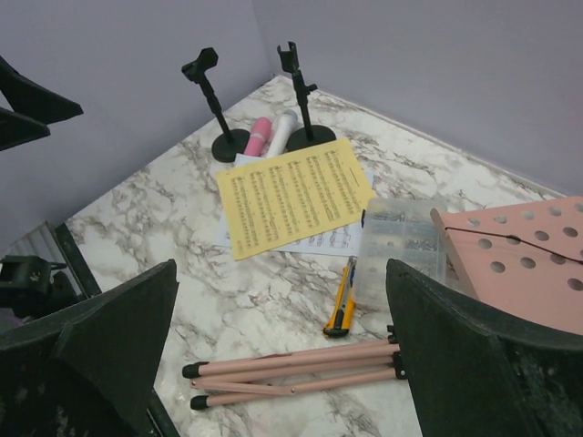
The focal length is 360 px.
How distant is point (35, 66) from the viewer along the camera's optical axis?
0.70 metres

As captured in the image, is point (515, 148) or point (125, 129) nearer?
point (515, 148)

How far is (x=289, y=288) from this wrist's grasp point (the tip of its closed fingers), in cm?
48.2

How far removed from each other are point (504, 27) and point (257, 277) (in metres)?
0.56

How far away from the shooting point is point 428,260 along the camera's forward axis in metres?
0.55

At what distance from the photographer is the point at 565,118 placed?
0.54 meters

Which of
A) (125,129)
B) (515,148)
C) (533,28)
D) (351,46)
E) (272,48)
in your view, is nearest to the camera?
(533,28)

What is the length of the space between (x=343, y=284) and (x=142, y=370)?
0.49 meters

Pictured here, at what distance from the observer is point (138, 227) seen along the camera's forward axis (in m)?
0.80

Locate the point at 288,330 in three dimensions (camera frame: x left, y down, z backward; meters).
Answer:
(0.010, 0.176, -0.576)

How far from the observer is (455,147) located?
734mm

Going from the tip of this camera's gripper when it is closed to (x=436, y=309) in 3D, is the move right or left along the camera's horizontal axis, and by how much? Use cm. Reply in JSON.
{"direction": "right", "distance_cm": 4.4}

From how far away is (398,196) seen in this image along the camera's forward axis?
2.264 ft

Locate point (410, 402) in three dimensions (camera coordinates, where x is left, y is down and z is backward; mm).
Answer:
(-156, 245, -477)

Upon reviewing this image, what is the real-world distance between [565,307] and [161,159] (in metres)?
0.88

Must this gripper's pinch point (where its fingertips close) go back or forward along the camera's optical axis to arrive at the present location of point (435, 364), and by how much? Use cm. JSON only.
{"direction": "back", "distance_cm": 5.2}

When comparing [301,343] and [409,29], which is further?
[409,29]

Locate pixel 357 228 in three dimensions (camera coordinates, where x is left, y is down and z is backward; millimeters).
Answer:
(-117, 14, -664)

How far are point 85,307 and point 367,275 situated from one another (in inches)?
20.38

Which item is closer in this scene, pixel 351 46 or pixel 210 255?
pixel 210 255

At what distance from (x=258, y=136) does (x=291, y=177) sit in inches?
6.23

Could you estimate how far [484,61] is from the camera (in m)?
0.58

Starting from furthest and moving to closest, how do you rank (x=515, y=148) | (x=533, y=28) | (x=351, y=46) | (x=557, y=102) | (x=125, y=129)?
(x=125, y=129) > (x=351, y=46) > (x=515, y=148) > (x=557, y=102) > (x=533, y=28)

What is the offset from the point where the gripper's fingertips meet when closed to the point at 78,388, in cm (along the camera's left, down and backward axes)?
(4.4, 1.9, 6.8)

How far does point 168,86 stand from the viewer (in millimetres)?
899

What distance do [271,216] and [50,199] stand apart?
553 mm

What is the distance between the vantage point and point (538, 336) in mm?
68
